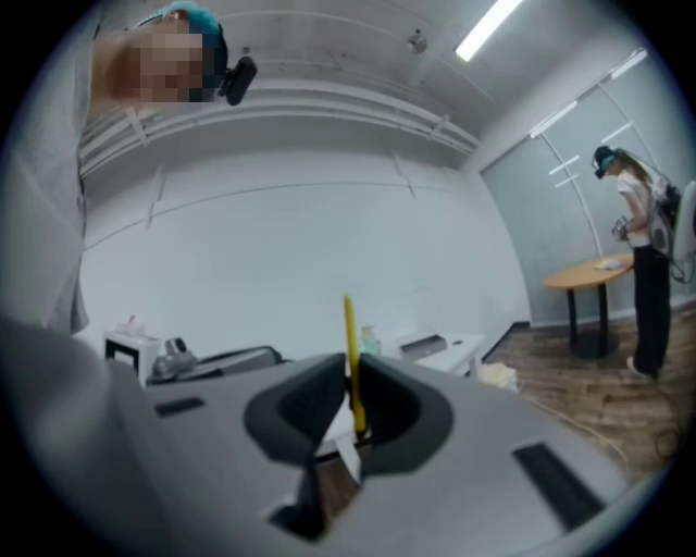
I want to know how far the point at (281, 176) is from the point at (425, 140). In centimeters, please.
Answer:
Around 247.5cm.
I want to know how far the point at (307, 334) is from the point at (324, 244). In centimeters, please.
Answer:
Around 64.7cm.
I want to know how far the point at (404, 354) is from the point at (312, 317). In centimeters, please.
Answer:
Around 61.2cm.
